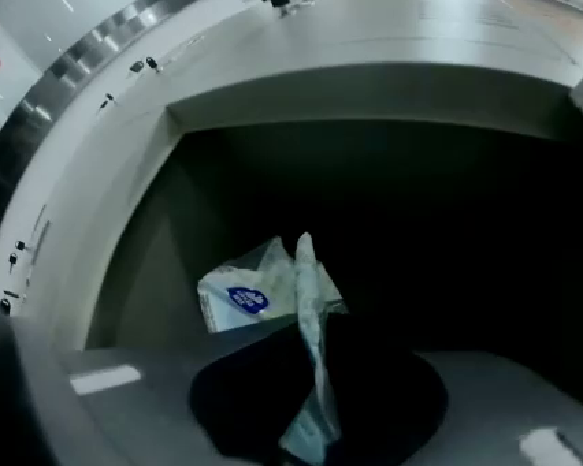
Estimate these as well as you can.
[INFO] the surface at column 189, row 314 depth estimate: 0.190 meters
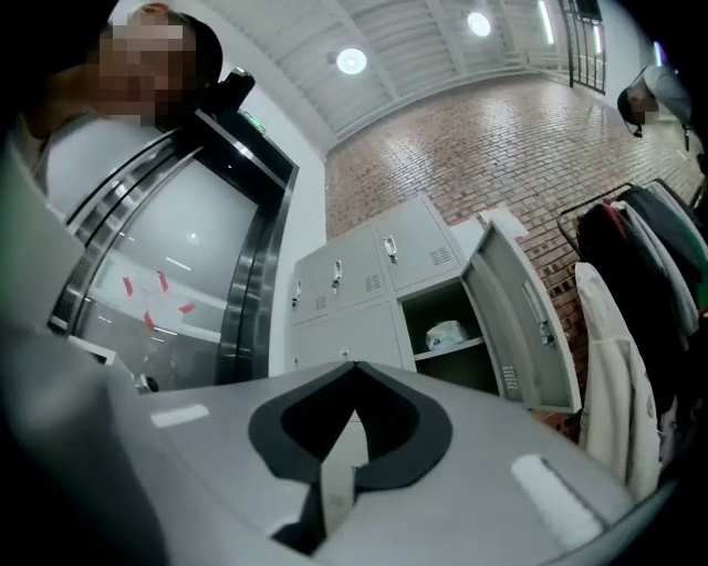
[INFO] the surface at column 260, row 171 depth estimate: 1.171 meters
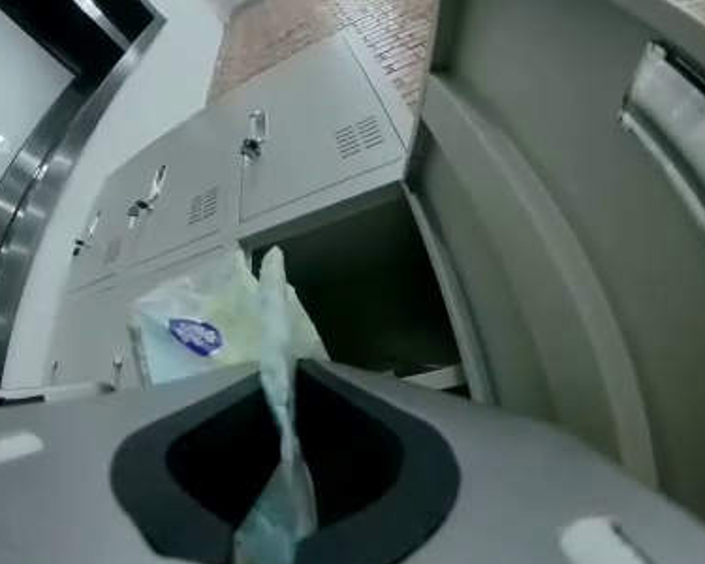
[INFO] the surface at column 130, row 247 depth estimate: 0.473 meters
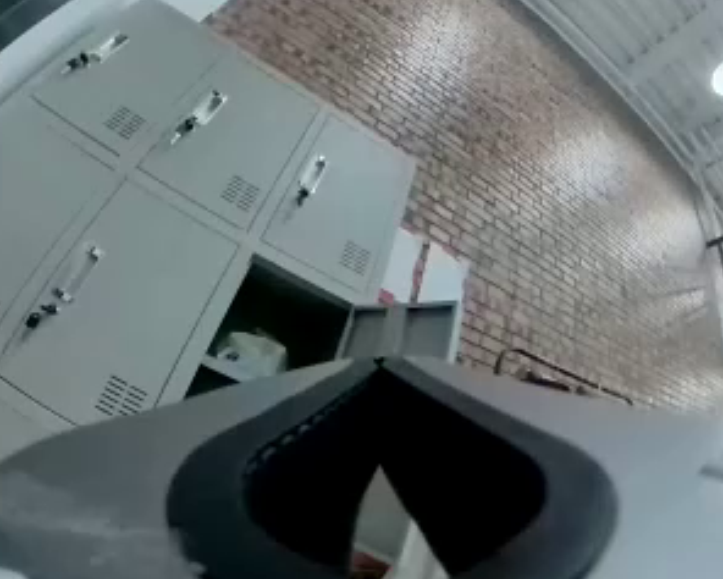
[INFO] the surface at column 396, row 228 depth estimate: 0.911 meters
